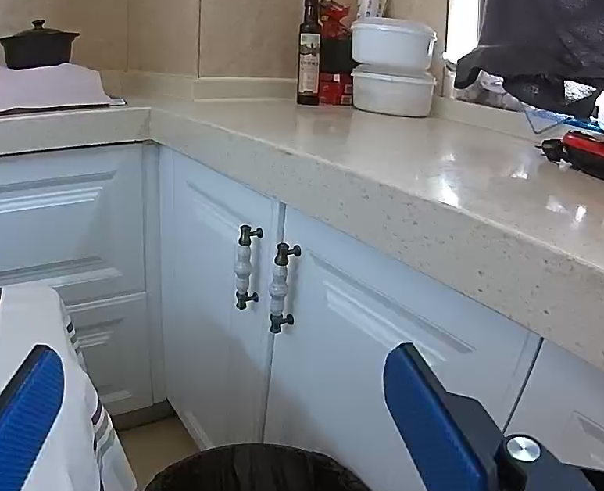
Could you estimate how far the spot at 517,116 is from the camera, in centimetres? 82.1 centimetres
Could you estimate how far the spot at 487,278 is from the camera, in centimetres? 32.7 centimetres
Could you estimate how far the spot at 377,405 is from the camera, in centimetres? 49.0 centimetres
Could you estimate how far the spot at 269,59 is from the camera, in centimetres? 100.9 centimetres
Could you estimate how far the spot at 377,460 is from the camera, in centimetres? 50.0 centimetres
